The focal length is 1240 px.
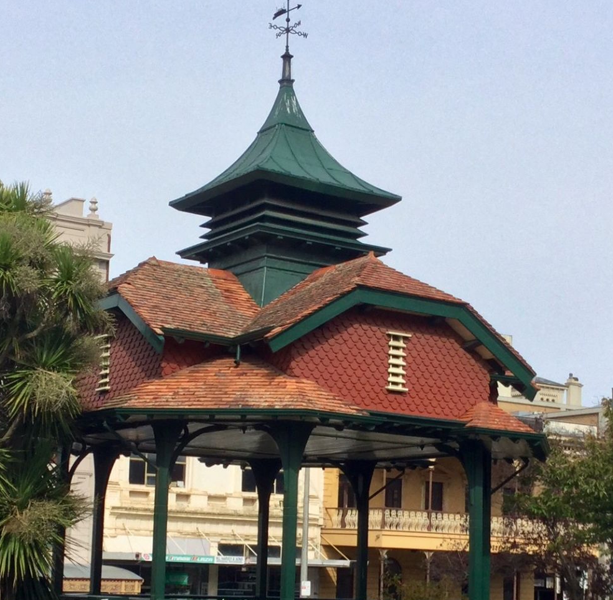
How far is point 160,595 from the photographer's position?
790 inches

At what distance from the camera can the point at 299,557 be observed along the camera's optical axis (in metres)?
51.3

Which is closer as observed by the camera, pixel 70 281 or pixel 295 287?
pixel 70 281

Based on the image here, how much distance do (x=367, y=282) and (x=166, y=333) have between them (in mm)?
3629

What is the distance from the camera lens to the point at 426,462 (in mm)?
27517

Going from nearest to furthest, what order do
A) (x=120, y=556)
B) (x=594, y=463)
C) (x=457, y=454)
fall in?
1. (x=457, y=454)
2. (x=594, y=463)
3. (x=120, y=556)

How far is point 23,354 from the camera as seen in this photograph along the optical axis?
64.0 feet

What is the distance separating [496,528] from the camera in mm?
53271

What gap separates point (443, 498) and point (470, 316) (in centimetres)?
3456

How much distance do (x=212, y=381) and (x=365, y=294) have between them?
3.09 metres

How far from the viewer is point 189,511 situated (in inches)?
1921

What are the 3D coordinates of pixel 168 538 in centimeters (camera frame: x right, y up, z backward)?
(-540, -935, -4863)

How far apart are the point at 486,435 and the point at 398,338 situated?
237cm

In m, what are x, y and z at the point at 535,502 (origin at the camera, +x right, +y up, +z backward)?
(7.03, -6.23, -38.01)

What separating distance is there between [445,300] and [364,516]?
628 cm

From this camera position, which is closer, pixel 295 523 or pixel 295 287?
pixel 295 523

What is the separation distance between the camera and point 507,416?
900 inches

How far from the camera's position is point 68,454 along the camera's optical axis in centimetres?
2321

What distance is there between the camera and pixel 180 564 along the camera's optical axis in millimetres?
48616

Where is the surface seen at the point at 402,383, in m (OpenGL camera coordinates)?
(1.72, -1.51, -22.30)

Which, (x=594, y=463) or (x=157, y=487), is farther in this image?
(x=594, y=463)

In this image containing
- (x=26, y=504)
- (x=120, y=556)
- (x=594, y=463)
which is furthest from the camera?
(x=120, y=556)

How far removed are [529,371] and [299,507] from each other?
99.0ft
